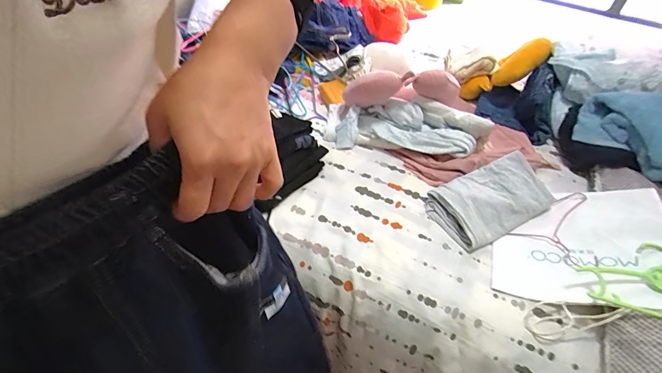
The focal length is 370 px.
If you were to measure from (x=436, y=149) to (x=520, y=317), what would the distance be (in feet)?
1.343

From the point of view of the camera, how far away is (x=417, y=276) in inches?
26.89

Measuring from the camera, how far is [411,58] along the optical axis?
4.849 feet

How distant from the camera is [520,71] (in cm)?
108.9

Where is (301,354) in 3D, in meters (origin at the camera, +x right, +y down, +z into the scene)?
(-0.036, 0.206, 0.453)

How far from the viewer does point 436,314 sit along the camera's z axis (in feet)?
2.121

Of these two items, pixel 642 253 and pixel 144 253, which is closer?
pixel 144 253

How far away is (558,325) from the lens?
2.077 feet

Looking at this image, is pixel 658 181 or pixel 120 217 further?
pixel 658 181

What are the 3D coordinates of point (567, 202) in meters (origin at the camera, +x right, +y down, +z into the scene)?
(0.561, 0.038, 0.877)

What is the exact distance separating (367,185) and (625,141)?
2.242 feet

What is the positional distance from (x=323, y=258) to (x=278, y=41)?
1.670 feet

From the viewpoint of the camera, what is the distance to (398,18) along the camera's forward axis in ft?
4.827

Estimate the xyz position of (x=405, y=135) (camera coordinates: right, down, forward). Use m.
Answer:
(0.186, -0.128, 0.923)

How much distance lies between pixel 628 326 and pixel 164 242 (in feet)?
2.327

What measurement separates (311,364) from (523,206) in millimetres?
572

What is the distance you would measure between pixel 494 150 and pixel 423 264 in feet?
1.504

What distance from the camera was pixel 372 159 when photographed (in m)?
0.936

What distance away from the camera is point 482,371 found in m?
0.630

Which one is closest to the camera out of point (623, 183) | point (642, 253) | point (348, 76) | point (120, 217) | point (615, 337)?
point (120, 217)

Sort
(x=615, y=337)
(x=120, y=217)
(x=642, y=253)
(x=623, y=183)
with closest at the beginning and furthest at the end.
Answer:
1. (x=120, y=217)
2. (x=615, y=337)
3. (x=642, y=253)
4. (x=623, y=183)

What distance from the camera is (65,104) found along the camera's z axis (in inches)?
6.33
